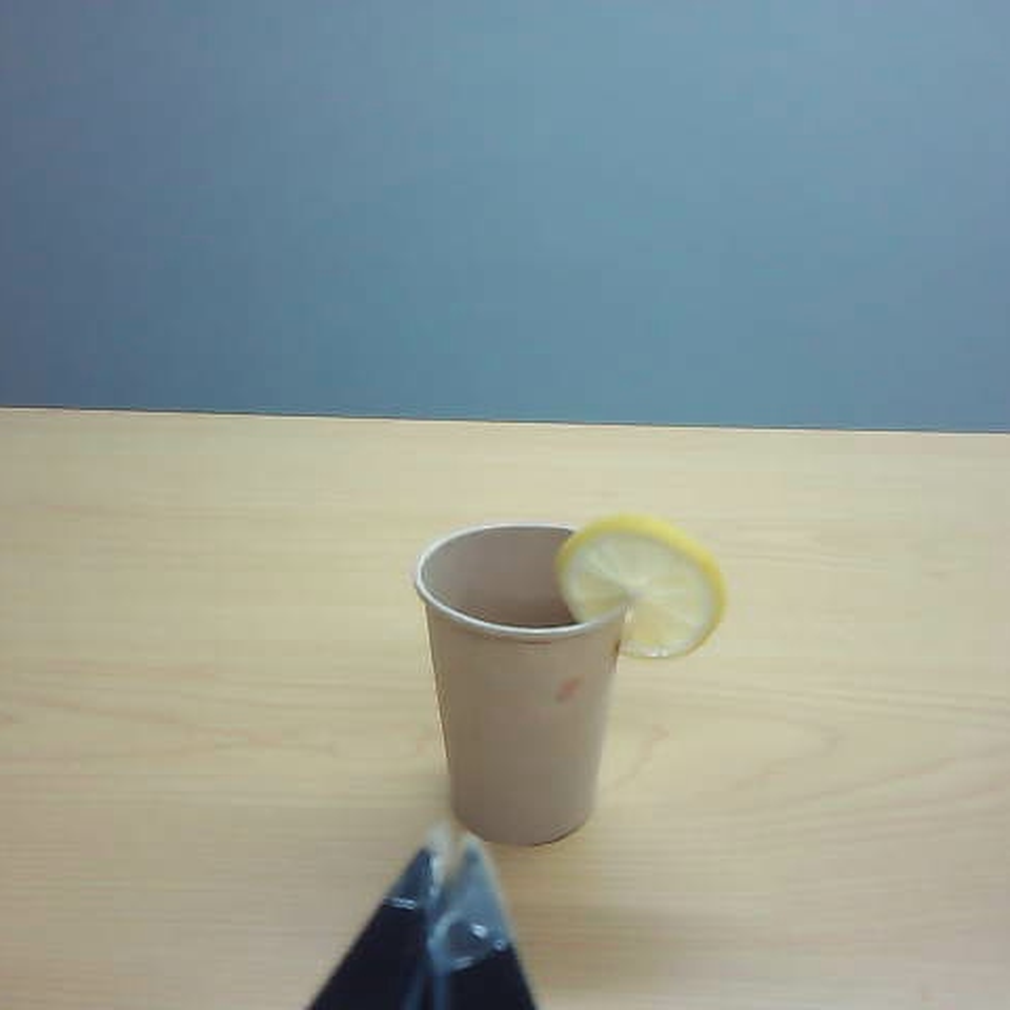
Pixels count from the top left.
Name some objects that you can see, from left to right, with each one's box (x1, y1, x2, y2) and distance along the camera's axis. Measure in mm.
paper cup: [415, 524, 623, 844], 294 mm
yellow lemon slice: [556, 516, 726, 659], 295 mm

